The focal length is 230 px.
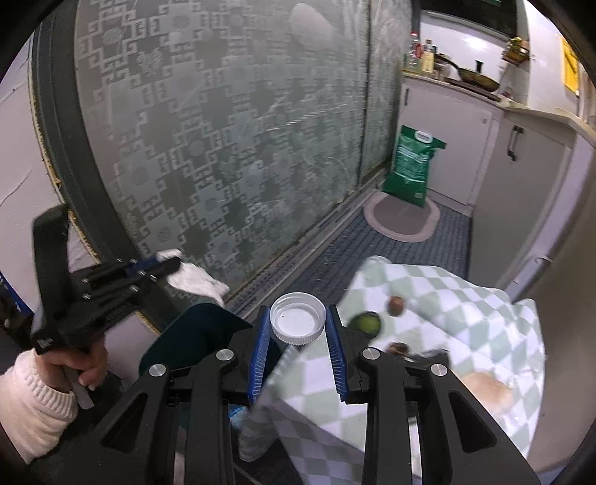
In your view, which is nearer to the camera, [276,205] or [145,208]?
[145,208]

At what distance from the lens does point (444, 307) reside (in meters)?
0.205

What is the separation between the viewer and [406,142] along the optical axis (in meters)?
1.070

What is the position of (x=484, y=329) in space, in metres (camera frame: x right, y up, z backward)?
(0.207, -0.086, -0.178)

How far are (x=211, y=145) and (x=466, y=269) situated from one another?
1.054m

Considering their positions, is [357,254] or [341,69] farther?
[357,254]

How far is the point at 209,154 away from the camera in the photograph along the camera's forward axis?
365 millimetres

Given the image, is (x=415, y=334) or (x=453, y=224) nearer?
(x=415, y=334)

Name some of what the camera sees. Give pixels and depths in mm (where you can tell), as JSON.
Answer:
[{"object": "oval mat", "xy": [402, 220], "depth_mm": 1061}, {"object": "green sack", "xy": [412, 164], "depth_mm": 1086}, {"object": "frosted glass door", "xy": [224, 131]}, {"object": "green round fruit", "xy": [367, 325], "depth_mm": 182}, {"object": "green-and-white checked tablecloth", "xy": [466, 310], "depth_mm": 197}, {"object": "round white plastic screw cap", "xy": [298, 323], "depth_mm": 117}]

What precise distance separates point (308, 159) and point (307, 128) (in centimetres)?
9.3

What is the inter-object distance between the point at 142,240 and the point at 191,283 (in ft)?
0.615

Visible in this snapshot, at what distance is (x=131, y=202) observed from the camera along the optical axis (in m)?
0.282

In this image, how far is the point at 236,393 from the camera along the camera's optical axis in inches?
2.52

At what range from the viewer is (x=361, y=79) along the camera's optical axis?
0.636 m

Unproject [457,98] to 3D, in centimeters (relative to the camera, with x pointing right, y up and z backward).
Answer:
(83.2, 79.3, -76.2)

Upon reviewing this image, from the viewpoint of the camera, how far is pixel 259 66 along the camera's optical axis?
337mm

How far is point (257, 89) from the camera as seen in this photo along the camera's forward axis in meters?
0.368

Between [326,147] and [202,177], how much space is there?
0.437 m
